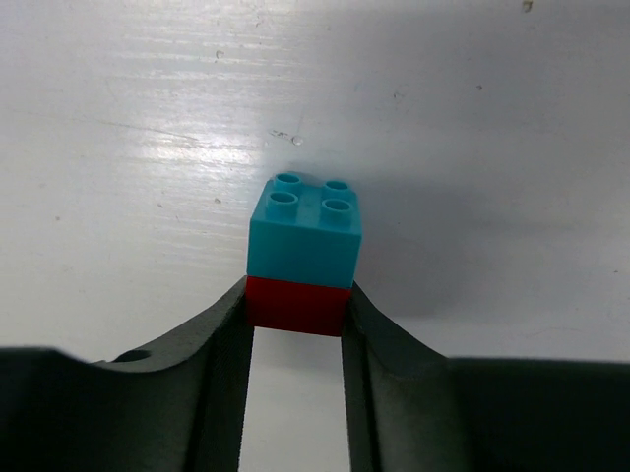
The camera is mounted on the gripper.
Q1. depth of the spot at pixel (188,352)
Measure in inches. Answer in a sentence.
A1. The spot at pixel (188,352) appears at a camera distance of 3.1 inches.

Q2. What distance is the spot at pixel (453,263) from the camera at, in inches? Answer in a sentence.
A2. The spot at pixel (453,263) lies at roughly 5.6 inches from the camera.

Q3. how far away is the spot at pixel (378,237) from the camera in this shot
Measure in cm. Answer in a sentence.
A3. The range from the camera to the spot at pixel (378,237) is 13.9 centimetres.

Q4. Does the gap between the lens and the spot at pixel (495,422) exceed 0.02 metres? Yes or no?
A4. Yes

